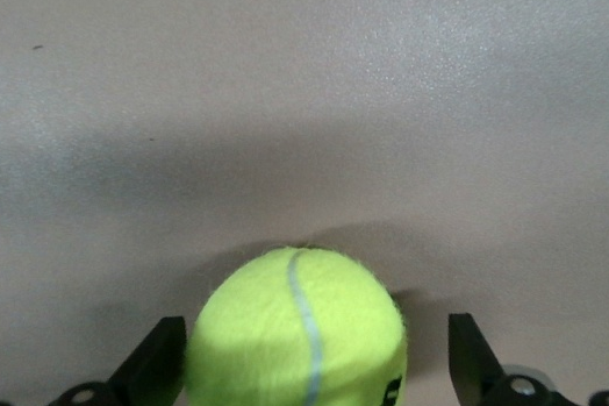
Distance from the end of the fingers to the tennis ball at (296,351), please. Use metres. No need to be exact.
0.05 metres
